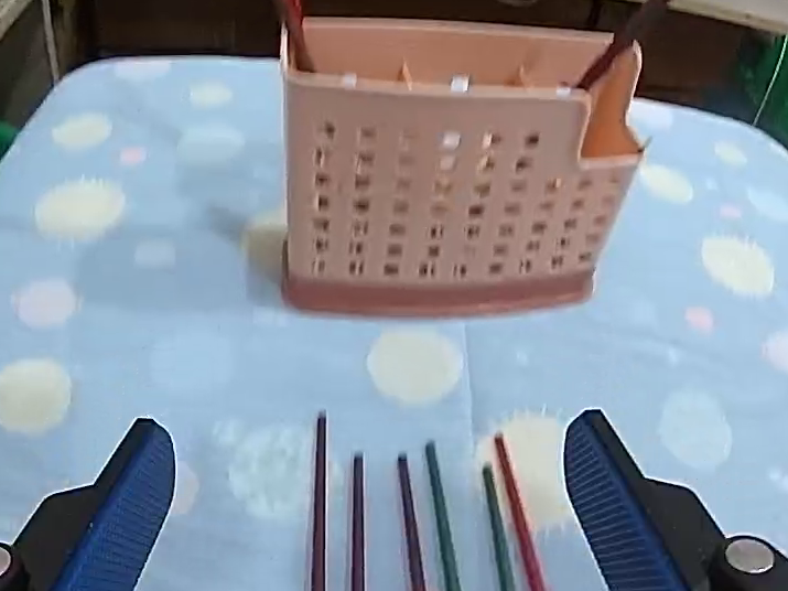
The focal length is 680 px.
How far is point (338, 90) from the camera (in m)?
0.284
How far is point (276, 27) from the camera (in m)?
0.894
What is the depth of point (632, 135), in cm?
34.7
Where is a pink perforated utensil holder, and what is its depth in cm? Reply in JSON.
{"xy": [457, 190], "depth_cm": 32.4}
